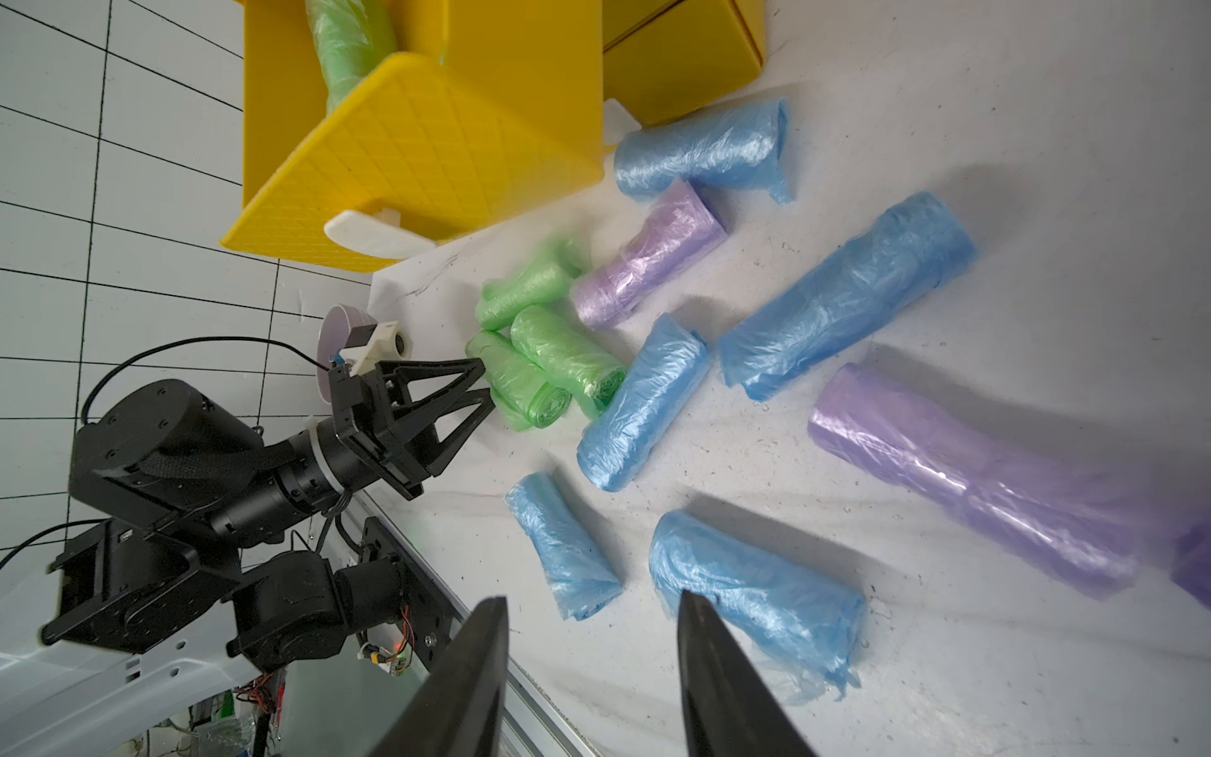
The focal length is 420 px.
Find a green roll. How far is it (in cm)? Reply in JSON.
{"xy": [582, 369], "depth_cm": 29.3}
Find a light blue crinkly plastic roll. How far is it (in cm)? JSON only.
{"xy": [582, 579], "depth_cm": 27.4}
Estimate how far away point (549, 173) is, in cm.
14.1
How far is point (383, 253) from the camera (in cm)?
18.9
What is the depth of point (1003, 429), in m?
0.178
